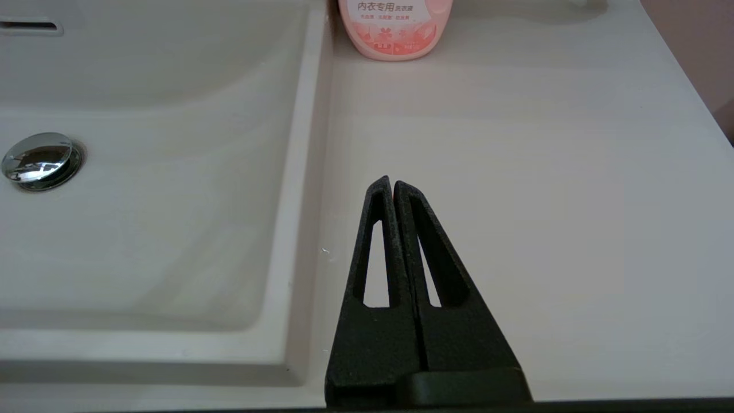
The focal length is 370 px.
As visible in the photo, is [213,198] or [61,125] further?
[61,125]

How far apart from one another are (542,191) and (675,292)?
116 mm

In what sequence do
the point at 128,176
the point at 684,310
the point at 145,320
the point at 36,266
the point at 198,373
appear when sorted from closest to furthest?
the point at 198,373
the point at 684,310
the point at 145,320
the point at 36,266
the point at 128,176

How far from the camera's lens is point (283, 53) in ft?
1.231

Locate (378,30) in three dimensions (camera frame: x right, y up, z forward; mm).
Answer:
(11, 173, 354)

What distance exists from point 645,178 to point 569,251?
0.110m

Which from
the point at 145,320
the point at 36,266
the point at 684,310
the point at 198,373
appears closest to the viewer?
the point at 198,373

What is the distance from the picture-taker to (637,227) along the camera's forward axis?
28.9 cm

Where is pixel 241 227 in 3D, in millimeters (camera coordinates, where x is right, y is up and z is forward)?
(-106, -16, 312)

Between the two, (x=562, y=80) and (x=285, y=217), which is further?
(x=562, y=80)

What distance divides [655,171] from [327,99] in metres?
0.299

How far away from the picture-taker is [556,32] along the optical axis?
0.411 m

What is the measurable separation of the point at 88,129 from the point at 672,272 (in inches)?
23.05

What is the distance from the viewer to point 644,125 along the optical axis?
1.122ft

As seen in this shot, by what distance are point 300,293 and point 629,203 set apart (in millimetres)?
274

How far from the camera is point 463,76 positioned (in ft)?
1.229

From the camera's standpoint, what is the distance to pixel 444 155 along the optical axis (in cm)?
32.4

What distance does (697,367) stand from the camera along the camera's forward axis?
239 millimetres

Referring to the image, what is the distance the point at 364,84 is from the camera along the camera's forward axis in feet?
1.209

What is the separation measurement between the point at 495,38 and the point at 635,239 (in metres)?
0.254

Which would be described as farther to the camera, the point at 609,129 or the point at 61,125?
the point at 61,125

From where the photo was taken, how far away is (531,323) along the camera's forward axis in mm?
253

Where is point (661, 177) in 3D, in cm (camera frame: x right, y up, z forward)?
(25.5, 2.7, 31.3)
